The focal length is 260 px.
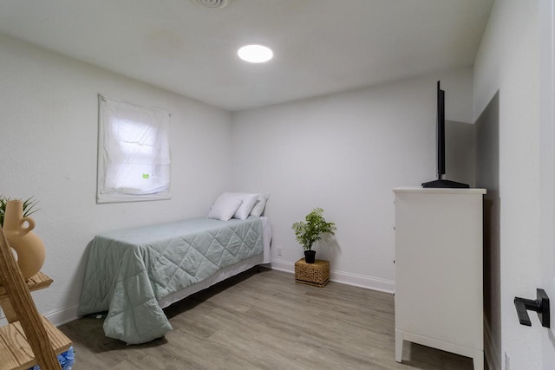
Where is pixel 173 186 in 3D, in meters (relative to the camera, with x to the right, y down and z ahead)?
(-1.29, 0.02, 3.18)

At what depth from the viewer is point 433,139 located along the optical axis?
2.60 metres

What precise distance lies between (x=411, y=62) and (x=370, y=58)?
417mm

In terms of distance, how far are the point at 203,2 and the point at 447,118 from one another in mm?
2375

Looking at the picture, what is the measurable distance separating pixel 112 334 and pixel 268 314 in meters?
1.23

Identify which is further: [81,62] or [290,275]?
[290,275]

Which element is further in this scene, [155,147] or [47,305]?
[155,147]

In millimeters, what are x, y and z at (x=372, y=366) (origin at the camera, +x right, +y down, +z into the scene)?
(627, 1202, 1691)

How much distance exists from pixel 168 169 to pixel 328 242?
215cm

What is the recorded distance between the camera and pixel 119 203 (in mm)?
2631

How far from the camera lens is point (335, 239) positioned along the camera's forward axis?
10.3ft

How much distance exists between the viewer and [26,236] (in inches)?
38.3

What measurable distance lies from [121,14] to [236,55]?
0.85 meters

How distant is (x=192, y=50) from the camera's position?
2.12 meters

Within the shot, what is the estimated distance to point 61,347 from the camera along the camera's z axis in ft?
2.68

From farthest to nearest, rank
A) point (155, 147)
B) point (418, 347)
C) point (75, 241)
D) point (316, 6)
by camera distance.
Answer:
point (155, 147) → point (75, 241) → point (418, 347) → point (316, 6)

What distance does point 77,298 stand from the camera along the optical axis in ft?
7.57

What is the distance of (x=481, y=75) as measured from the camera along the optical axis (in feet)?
6.61

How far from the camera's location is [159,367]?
168cm

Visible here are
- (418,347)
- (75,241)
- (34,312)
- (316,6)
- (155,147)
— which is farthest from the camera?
(155,147)

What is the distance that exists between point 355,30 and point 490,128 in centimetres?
116

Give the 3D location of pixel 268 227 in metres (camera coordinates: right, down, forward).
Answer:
(-0.13, 0.60, 3.60)

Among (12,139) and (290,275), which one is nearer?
(12,139)
